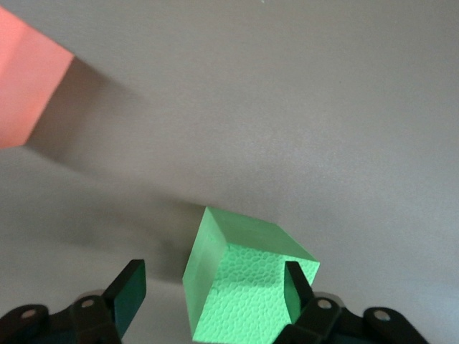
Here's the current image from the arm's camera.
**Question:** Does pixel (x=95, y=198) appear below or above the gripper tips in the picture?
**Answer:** above

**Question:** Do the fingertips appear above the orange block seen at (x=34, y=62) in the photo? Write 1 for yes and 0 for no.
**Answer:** 0

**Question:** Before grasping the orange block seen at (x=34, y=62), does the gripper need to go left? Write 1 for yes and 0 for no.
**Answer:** 1

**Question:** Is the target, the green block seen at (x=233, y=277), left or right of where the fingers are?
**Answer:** right

